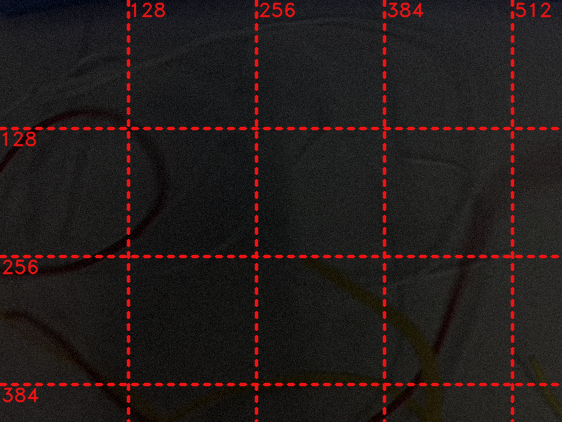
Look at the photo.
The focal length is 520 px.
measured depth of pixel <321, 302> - 124 mm.
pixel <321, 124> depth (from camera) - 144 mm.
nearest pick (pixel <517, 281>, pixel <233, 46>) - Pixel <517, 281>.
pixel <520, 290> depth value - 122 mm.
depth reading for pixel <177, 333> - 124 mm.
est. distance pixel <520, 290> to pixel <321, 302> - 51 mm.
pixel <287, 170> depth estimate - 139 mm.
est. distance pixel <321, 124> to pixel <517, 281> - 68 mm.
